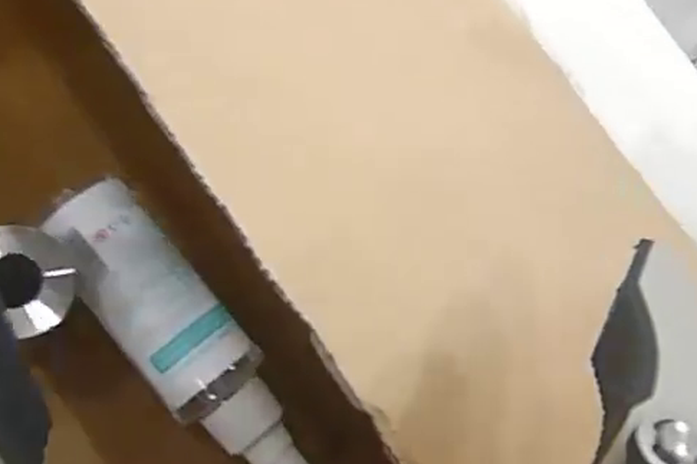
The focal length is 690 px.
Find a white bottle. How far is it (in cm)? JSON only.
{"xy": [140, 285], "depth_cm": 24.5}
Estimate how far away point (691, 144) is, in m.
0.492
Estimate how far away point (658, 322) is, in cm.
10.1
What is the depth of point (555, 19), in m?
0.487
